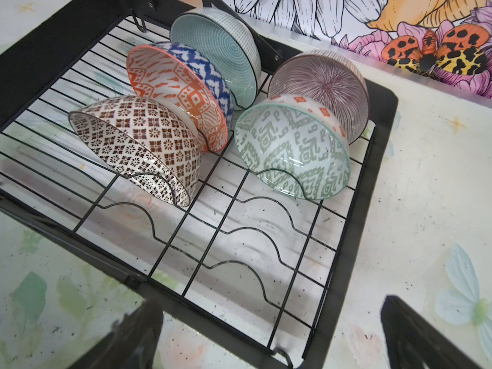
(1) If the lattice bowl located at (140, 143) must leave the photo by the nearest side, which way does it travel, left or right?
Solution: Left
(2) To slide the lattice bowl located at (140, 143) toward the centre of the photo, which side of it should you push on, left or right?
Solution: Left
